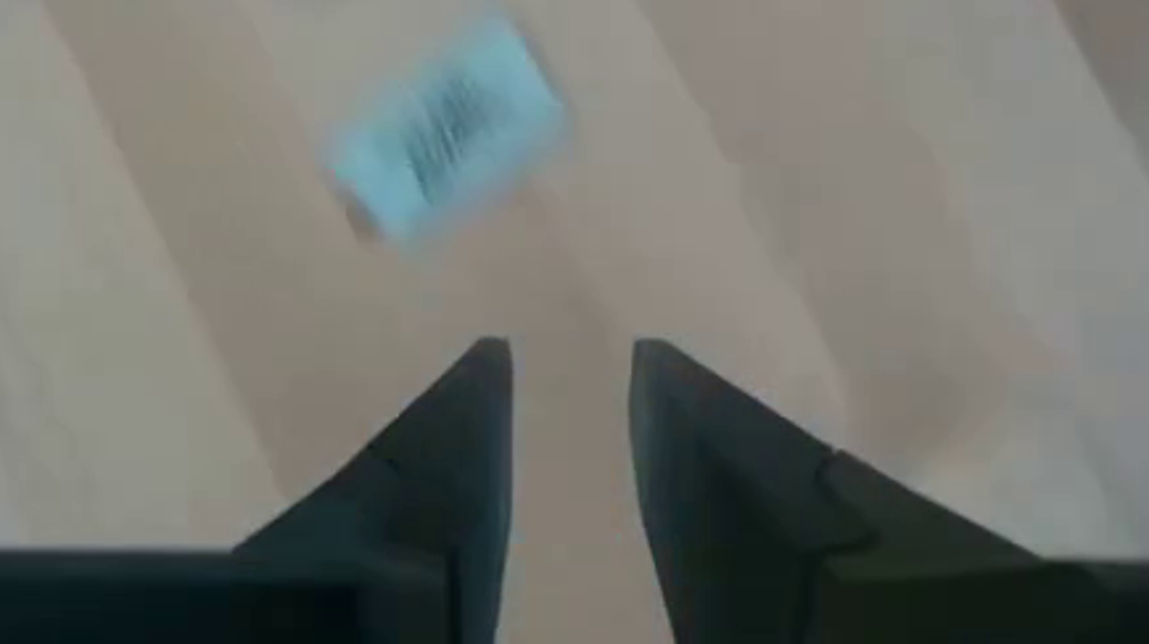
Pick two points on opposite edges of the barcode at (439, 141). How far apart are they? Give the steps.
Physical size ≈ 2.7 cm
Opposite edges: (415, 174), (480, 90)
Apparent size = √((480 - 415)² + (174 - 90)²) = 106 px
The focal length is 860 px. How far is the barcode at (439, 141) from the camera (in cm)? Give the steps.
Depth = focal length × physical size / apparent size = 860 × 2.7 / 106 = 21.9 cm
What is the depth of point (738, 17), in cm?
22.1
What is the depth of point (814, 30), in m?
0.220
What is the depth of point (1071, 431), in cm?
20.9
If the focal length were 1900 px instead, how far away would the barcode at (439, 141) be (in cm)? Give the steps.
Depth = focal length × physical size / apparent size = 1900 × 2.7 / 106 = 48.4 cm
